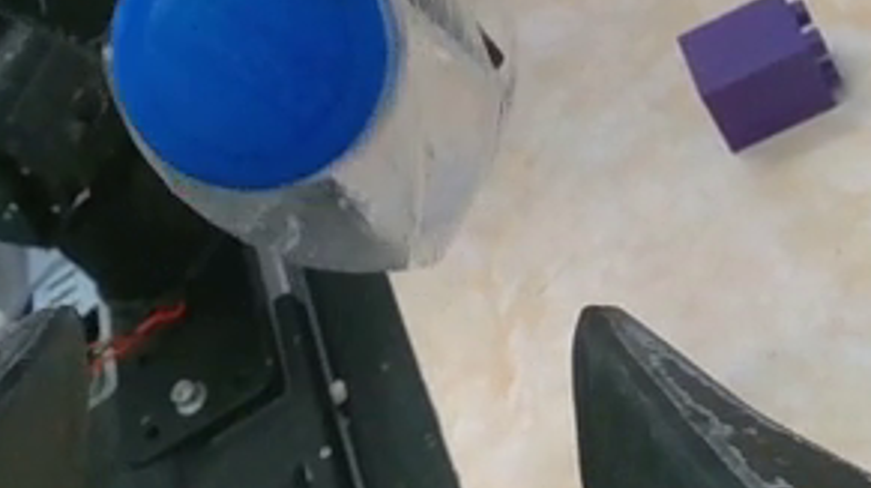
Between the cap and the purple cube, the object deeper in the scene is the purple cube.
